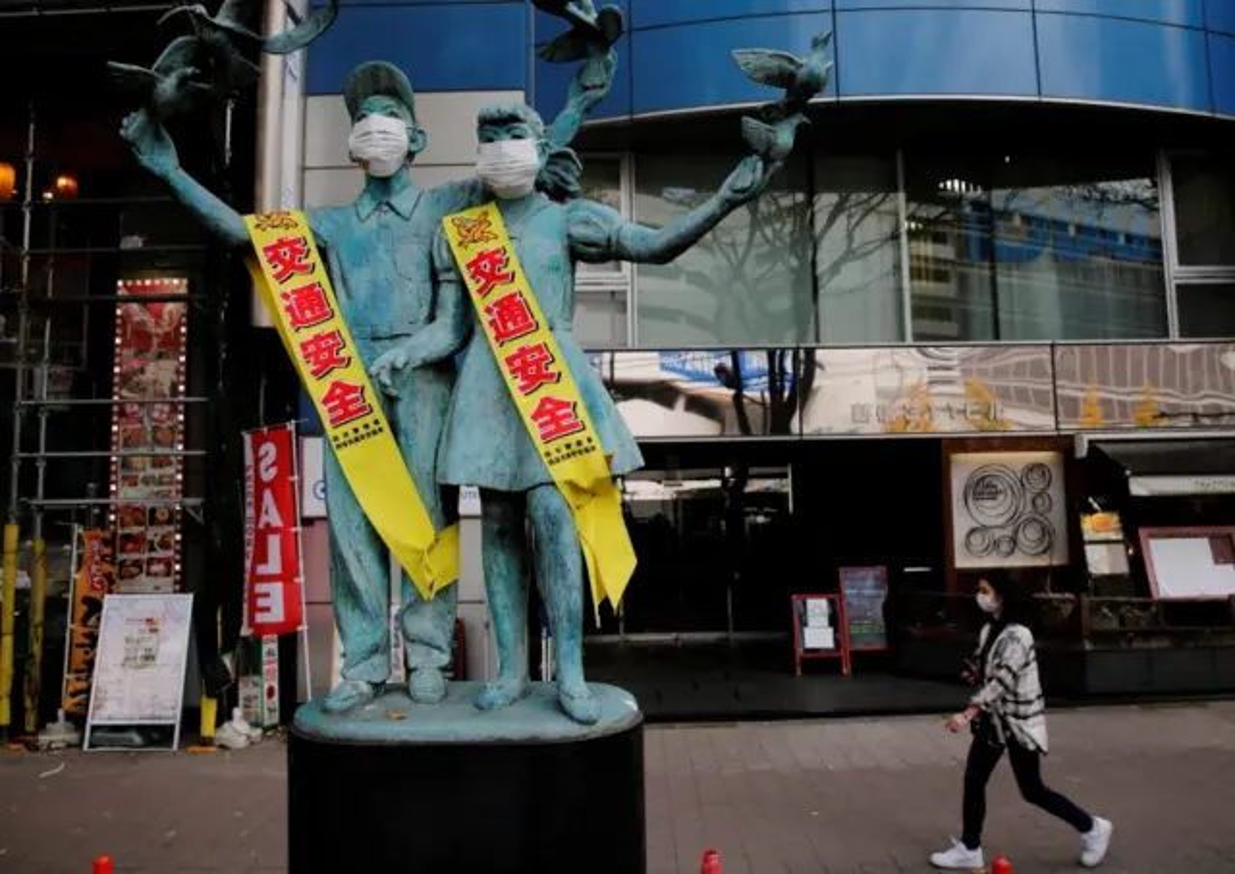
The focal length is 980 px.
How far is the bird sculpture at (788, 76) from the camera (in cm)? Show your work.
Edges: (731, 56), (832, 56)
True size ≈ 33.9 cm
Size in pixels = 832 - 731 = 101 px
Depth = focal length × true size / size in pixels = 980 × 33.9 / 101 = 328.9 cm
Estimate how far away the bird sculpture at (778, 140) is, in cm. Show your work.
Edges: (741, 121), (807, 121)
True size ≈ 22.7 cm
Size in pixels = 807 - 741 = 66 px
Depth = focal length × true size / size in pixels = 980 × 22.7 / 66 = 337.1 cm
